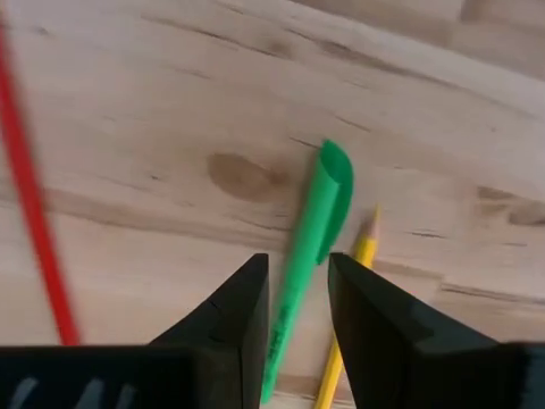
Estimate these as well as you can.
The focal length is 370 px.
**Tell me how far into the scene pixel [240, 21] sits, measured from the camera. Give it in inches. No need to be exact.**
5 in

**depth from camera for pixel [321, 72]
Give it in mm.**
132 mm

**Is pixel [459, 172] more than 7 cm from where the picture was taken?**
Yes

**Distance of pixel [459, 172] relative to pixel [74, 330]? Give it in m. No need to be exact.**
0.18 m

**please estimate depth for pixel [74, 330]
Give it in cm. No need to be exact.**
17 cm

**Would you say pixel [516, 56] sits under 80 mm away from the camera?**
No

